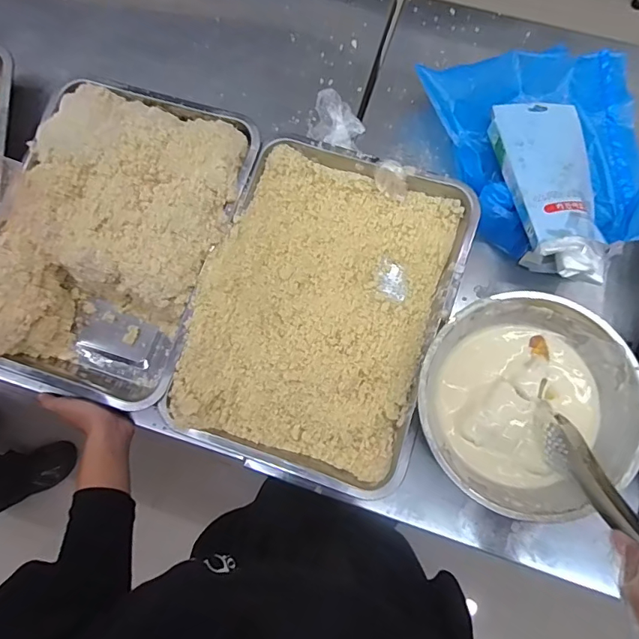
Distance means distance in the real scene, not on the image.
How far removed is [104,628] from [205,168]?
45.2cm

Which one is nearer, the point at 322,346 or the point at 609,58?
the point at 322,346

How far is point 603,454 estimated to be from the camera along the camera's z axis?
504 mm

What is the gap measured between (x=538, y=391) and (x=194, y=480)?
46.31 inches

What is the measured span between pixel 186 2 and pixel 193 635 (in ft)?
2.55

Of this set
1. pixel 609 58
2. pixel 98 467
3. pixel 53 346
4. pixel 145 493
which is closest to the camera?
pixel 98 467

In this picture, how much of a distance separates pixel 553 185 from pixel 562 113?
119 millimetres

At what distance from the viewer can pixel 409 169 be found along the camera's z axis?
1.872 feet

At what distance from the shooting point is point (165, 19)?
26.90 inches

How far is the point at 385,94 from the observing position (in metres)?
0.64

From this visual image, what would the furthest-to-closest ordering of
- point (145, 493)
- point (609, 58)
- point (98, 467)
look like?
point (145, 493) → point (609, 58) → point (98, 467)

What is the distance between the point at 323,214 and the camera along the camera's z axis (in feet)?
1.96

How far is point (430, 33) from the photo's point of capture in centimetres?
66.1

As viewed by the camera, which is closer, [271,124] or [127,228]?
[127,228]

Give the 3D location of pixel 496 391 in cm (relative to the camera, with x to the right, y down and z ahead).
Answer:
(20.2, 8.2, 53.3)

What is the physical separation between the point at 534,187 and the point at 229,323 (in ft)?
1.26

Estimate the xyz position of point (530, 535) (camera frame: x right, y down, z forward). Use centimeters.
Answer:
(23.9, 24.4, 53.0)

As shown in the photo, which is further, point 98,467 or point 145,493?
point 145,493

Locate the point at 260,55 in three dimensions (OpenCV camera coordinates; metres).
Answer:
(-0.084, -0.376, 0.666)

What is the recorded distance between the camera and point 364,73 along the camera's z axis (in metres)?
0.65

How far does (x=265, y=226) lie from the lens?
57.5 cm

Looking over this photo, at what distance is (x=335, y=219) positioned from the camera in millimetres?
595

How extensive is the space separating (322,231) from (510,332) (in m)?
0.26
